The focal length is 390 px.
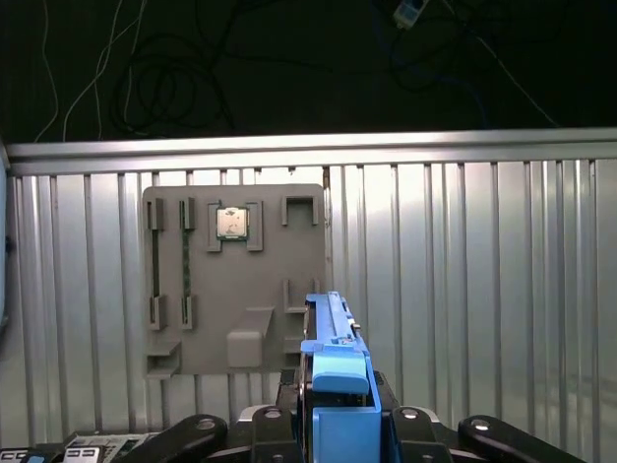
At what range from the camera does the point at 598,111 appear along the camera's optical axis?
1298mm

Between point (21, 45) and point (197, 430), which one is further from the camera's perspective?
point (21, 45)

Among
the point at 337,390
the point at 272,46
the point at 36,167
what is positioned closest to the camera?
the point at 337,390

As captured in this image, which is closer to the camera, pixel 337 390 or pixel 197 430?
pixel 197 430

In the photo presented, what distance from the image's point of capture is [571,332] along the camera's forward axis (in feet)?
1.517

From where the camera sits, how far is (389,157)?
0.456 m

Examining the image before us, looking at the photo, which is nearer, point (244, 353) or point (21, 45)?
point (244, 353)

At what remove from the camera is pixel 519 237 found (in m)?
0.461

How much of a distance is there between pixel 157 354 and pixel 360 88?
43.46 inches

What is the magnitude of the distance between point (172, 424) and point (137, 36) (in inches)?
49.35

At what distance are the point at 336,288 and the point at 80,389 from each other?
326mm

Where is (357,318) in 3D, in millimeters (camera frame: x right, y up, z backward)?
(58, -103, -458)

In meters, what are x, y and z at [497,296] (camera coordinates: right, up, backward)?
(0.225, -0.077, -0.460)

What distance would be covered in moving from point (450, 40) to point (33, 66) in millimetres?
1367

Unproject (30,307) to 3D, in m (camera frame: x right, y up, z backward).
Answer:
(-0.327, -0.090, -0.451)

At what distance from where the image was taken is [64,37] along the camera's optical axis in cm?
127.0

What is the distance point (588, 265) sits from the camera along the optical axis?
463 millimetres

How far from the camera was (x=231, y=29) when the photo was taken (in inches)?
49.90

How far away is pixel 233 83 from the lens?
1269 millimetres

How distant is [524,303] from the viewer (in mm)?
461

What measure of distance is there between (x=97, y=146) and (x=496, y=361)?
53.4 cm

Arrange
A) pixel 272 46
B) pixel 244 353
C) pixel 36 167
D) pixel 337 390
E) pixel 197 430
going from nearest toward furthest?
1. pixel 197 430
2. pixel 337 390
3. pixel 244 353
4. pixel 36 167
5. pixel 272 46

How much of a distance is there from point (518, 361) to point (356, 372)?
1.406 feet
